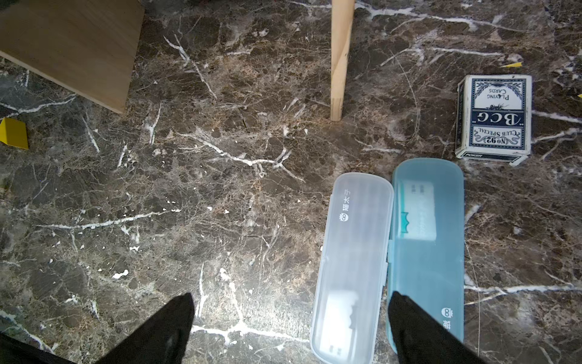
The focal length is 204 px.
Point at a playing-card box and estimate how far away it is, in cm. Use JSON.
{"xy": [494, 119], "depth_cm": 23.8}
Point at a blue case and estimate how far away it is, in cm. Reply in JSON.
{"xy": [431, 239], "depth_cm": 23.9}
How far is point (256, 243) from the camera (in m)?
0.294
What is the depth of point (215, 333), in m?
0.288
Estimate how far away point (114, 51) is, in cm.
34.8
